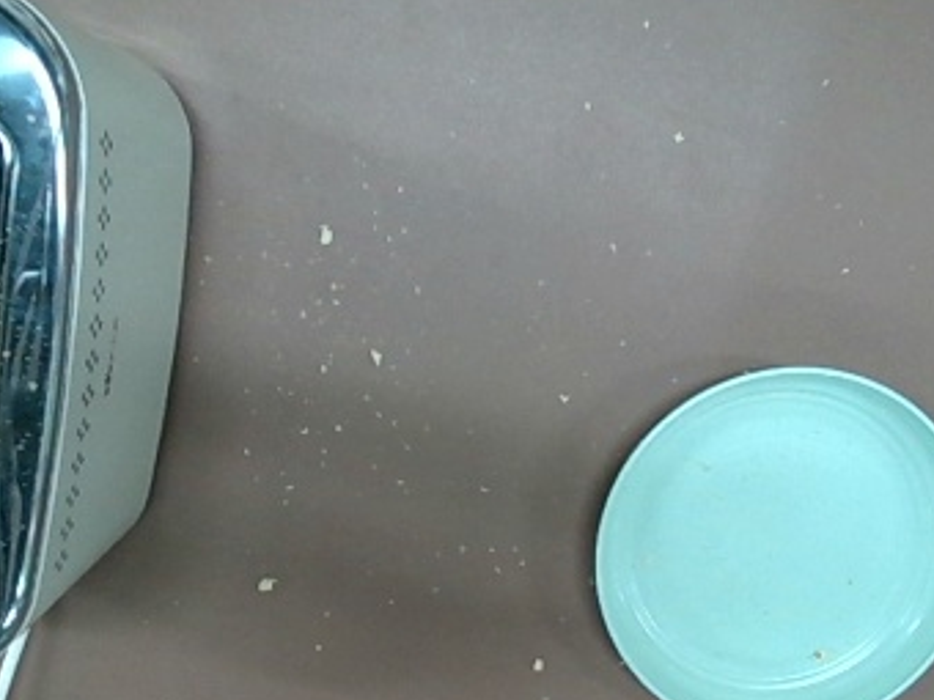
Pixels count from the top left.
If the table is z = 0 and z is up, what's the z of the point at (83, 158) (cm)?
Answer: Approx. 17.0cm
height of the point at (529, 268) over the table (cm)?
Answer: Approx. 0.0cm
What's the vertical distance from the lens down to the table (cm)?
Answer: Approx. 54.1cm
